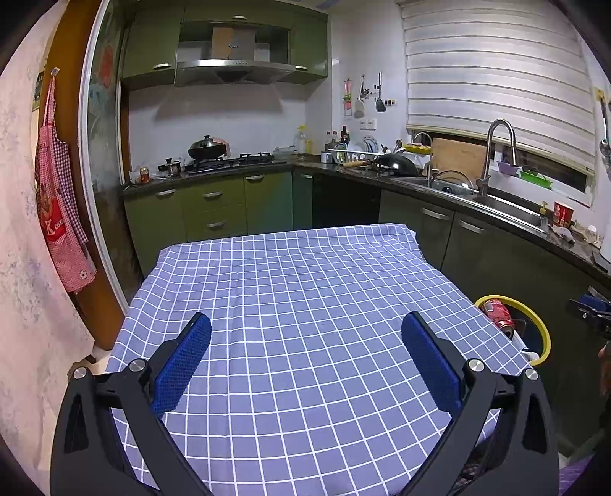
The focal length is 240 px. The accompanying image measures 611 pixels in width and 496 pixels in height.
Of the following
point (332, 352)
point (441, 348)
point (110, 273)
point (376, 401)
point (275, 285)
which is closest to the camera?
point (441, 348)

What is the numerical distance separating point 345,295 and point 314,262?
0.127 metres

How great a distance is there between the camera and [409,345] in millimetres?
97

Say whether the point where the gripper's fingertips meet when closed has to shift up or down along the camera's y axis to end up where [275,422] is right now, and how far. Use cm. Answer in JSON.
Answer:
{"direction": "down", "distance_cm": 14.1}

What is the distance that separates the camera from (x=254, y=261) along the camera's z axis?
50.4 centimetres

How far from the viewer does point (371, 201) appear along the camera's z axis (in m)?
1.146

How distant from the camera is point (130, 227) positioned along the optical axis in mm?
1237

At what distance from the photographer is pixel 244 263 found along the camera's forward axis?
497mm

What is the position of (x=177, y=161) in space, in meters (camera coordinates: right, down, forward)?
(-0.952, -0.701, 1.521)

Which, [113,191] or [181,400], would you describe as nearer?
[181,400]

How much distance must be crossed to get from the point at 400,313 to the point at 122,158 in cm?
187.3

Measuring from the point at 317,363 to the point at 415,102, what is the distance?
1.751m

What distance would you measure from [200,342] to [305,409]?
6.92 inches

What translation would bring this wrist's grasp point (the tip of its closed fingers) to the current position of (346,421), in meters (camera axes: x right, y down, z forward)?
(0.047, 0.141, 0.065)

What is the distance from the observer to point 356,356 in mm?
277

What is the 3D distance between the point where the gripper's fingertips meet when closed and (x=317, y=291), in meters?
0.281

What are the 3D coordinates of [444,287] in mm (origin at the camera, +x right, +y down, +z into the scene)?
(282, 70, 402)

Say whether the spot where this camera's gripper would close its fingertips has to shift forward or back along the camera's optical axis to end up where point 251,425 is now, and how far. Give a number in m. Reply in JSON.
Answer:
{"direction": "forward", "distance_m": 0.060}

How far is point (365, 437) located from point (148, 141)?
7.005 ft

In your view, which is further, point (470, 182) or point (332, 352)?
point (470, 182)

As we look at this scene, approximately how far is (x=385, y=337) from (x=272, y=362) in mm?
160

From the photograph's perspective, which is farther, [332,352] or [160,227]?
[160,227]

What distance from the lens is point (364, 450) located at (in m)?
0.163

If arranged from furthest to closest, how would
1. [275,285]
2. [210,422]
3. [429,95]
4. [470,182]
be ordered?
[429,95]
[470,182]
[275,285]
[210,422]

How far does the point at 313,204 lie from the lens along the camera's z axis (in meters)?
1.600

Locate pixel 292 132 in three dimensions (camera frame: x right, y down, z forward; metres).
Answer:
(-0.098, -1.190, 2.105)

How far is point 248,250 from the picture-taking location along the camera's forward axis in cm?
53.1
